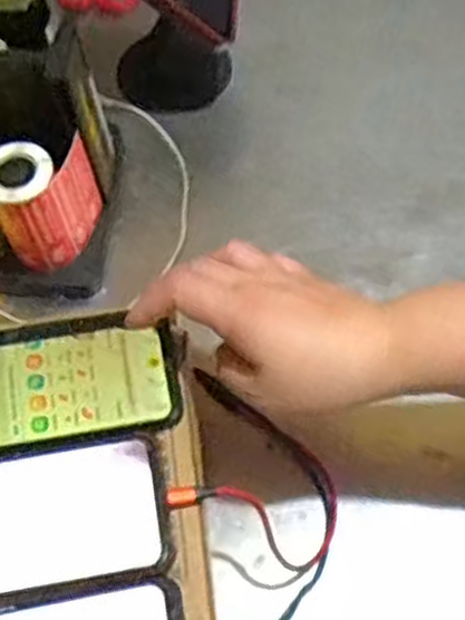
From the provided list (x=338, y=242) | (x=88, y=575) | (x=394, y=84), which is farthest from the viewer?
(x=394, y=84)

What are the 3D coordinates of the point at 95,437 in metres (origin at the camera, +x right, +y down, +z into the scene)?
(-0.075, 0.070, 0.481)

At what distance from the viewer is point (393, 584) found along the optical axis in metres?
0.520

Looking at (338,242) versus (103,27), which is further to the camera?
(103,27)

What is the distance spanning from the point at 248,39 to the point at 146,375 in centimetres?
35.9

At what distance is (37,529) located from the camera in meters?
0.458

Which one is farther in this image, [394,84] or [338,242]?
[394,84]

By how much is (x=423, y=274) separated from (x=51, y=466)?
29.7 cm

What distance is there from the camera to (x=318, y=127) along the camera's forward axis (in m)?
0.698

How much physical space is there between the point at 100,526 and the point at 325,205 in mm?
312

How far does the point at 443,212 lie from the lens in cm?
65.2

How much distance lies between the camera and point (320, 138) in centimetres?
69.0

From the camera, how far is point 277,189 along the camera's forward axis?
0.668 m

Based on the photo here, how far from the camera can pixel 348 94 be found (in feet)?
2.354

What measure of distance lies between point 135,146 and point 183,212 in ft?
0.242

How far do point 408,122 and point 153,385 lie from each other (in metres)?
0.332

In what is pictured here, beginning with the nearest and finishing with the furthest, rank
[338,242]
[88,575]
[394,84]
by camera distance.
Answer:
[88,575], [338,242], [394,84]

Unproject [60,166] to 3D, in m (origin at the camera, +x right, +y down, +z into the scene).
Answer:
(-0.111, -0.093, 0.576)

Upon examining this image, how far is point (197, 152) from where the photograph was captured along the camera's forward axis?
0.680 m

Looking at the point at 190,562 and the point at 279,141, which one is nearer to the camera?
the point at 190,562

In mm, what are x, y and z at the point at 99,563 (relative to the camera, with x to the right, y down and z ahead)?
(-68, 130, 448)

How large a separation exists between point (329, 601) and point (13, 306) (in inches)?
11.64

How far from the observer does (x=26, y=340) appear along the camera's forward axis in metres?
0.507
